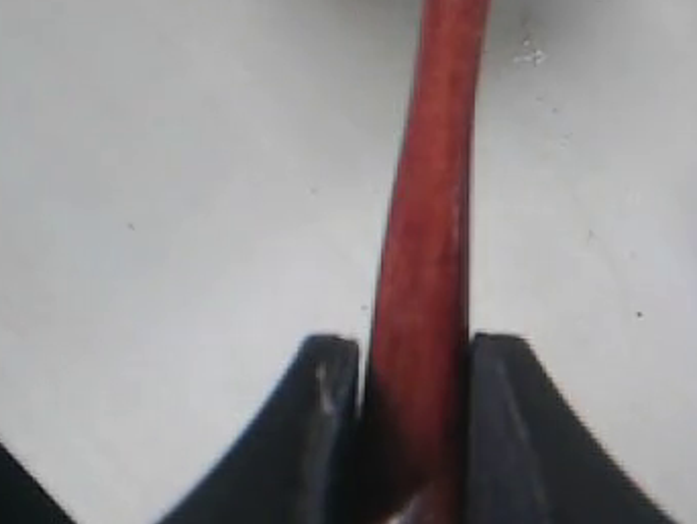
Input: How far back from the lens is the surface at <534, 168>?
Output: approximately 0.25 meters
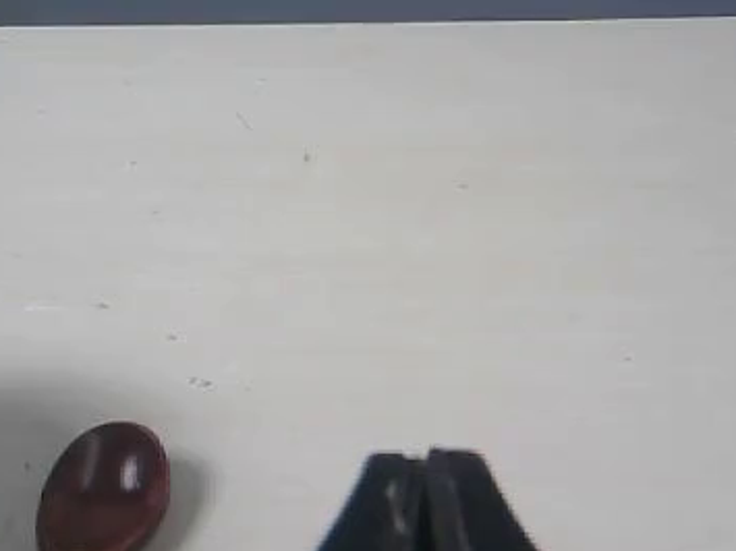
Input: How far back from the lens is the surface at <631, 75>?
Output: approximately 0.58 meters
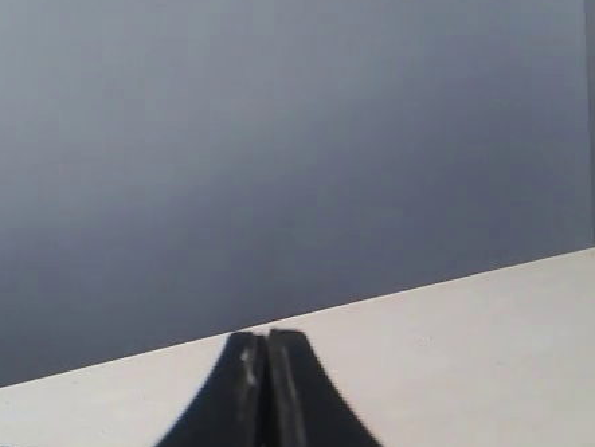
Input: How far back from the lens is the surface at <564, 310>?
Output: approximately 0.67 meters
